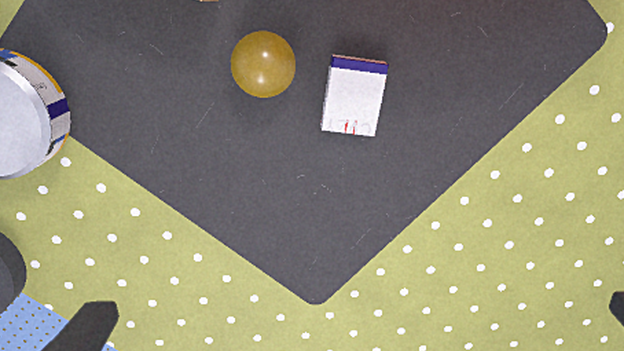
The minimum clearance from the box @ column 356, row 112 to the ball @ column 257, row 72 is 25 millimeters.
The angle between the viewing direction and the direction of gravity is 23 degrees.
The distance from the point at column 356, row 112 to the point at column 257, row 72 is 79 millimeters.
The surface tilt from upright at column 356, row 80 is 90 degrees.
